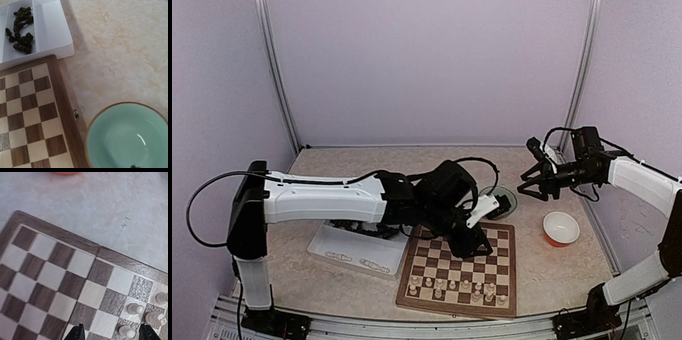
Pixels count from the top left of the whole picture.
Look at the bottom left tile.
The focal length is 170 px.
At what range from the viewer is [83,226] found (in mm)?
273

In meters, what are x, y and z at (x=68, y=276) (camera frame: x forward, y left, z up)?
(0.224, 0.020, -0.026)

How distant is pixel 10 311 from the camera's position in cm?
20.7

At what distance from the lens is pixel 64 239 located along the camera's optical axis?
0.238 meters

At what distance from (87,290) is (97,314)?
3.4cm

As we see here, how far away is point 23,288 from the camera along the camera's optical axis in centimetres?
21.7

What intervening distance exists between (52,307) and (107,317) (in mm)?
71

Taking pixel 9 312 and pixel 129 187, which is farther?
pixel 129 187

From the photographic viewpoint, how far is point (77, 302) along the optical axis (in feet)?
0.705

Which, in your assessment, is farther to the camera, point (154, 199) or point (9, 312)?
point (154, 199)

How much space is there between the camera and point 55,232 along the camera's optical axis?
0.789 feet

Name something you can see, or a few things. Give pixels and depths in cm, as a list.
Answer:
- board [40,291]: 21.7 cm

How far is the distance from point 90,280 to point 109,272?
28 millimetres

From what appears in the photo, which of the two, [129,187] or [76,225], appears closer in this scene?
[76,225]

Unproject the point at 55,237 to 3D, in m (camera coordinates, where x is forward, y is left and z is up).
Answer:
(0.238, 0.039, 0.025)

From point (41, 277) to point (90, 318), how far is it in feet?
0.268

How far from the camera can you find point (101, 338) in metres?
0.202

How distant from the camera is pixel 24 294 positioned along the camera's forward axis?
0.214m
